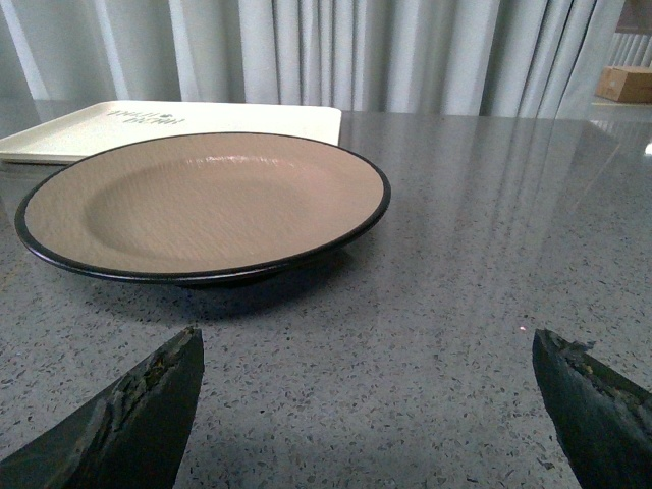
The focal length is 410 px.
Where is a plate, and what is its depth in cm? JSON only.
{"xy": [194, 209], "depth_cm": 28.9}
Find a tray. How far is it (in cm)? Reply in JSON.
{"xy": [105, 126], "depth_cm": 56.6}
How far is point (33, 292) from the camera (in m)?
0.236
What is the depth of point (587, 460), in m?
0.082
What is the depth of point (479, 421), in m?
0.168
